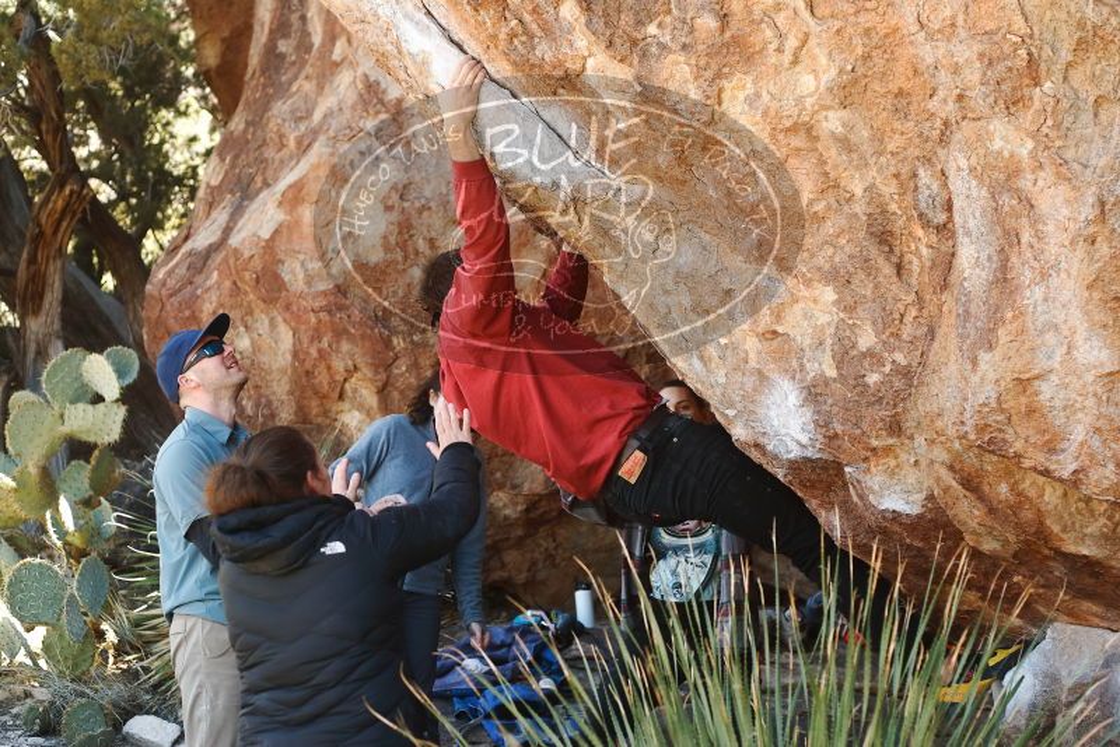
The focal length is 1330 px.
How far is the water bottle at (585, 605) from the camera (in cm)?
636.3
